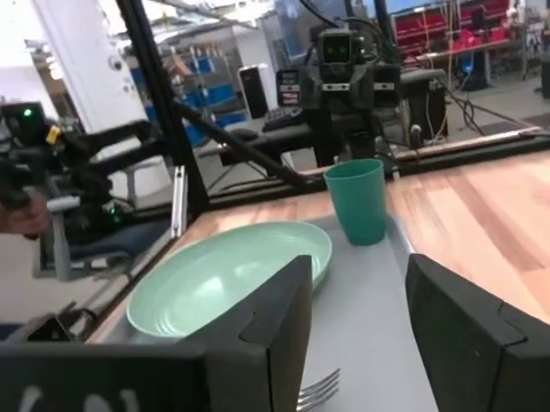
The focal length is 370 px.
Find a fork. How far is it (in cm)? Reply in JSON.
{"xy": [314, 395], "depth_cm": 29.4}
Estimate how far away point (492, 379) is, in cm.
6.1
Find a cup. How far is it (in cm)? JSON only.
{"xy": [355, 177], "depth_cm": 47.7}
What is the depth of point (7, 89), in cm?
366.6
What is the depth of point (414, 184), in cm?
69.2
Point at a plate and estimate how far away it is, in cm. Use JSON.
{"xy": [218, 269], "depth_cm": 52.7}
